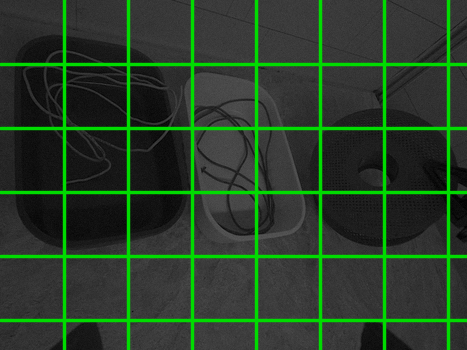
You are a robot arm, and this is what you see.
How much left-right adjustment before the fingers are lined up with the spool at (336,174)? right by 6.8 inches
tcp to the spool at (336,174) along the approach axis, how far 13.1 inches
